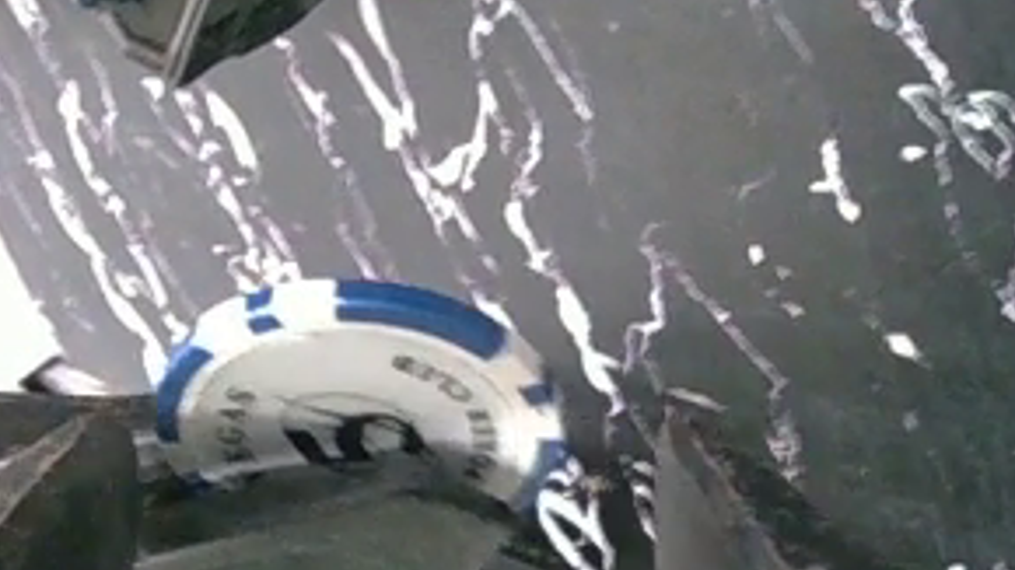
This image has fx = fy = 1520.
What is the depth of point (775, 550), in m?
0.104
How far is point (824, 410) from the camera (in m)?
0.309
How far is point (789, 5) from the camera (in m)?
0.260
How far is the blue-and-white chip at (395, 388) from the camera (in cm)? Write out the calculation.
True size ≈ 3.7 cm
Edges: (167, 370), (557, 402)
Size in pixels = sqrt((557 - 167)^2 + (402 - 370)^2) = 391 px
Distance from the camera = focal length * true size / size in pixels = 1520 * 3.7 / 391 = 14.4 cm
